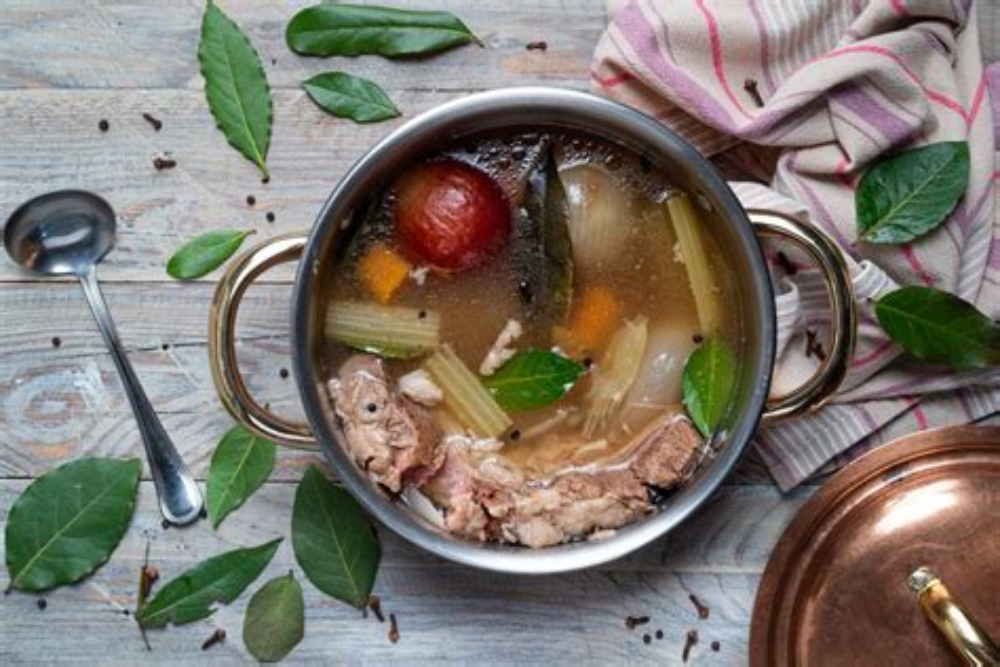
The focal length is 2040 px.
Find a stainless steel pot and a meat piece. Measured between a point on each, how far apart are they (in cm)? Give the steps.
Stainless steel pot: at (488, 121), depth ≈ 95.7 cm
Meat piece: at (558, 494), depth ≈ 97.3 cm
Gap in the image plane ≈ 17.9 cm
Depth gap = 97.3 - 95.7 = 1.6 cm
Distance = √(gap in the image plane² + depth gap²) = √(17.9² + 1.6²) = 18.0 cm
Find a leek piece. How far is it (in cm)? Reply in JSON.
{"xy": [697, 262], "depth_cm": 97.4}
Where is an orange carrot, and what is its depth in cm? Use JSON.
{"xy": [591, 319], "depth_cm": 97.3}
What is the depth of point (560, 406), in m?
0.974
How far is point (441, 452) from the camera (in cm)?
97.5
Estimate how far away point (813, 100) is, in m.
1.007
